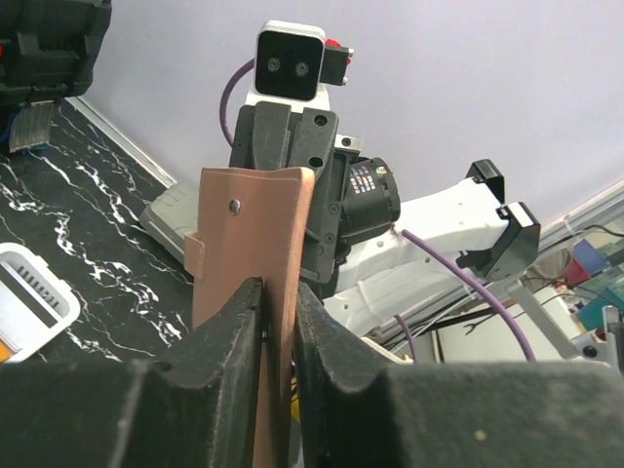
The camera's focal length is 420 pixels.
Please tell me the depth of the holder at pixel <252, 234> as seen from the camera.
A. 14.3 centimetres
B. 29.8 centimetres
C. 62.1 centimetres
A
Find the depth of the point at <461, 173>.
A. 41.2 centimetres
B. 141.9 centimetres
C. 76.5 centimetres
C
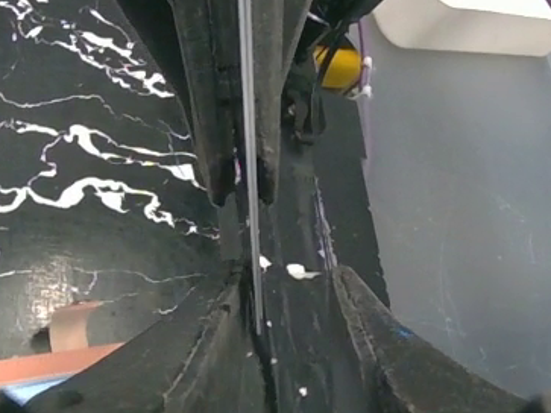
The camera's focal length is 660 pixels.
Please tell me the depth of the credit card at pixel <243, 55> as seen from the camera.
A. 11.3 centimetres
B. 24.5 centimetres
A
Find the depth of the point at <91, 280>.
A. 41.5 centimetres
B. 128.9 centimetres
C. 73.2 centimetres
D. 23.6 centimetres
A
